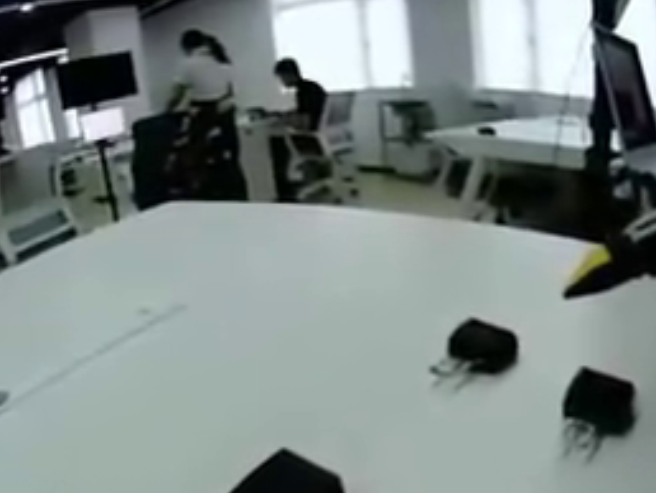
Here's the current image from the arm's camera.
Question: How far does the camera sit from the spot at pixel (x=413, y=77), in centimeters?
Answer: about 443.5 cm

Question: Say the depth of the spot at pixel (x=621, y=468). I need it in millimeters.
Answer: about 288 mm

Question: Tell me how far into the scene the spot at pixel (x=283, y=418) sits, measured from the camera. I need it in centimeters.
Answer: about 37.7 cm

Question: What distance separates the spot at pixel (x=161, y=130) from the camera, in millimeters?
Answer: about 2731 mm

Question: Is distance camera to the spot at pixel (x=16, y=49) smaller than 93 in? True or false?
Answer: false

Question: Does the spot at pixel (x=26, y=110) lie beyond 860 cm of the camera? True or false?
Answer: false

